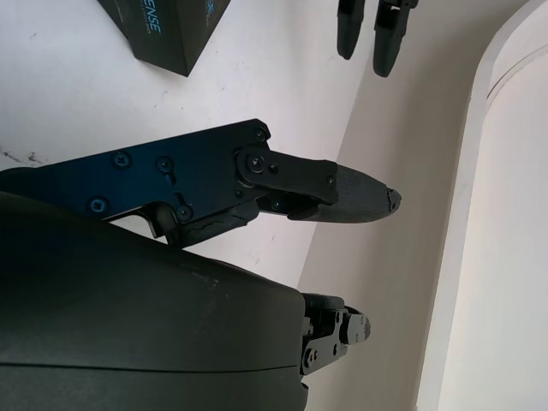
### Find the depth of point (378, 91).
94.8 cm

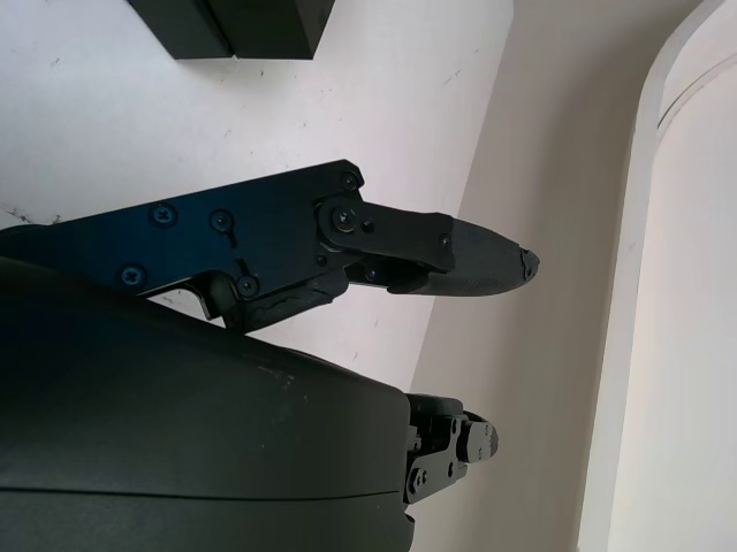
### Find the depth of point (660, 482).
72.1 cm

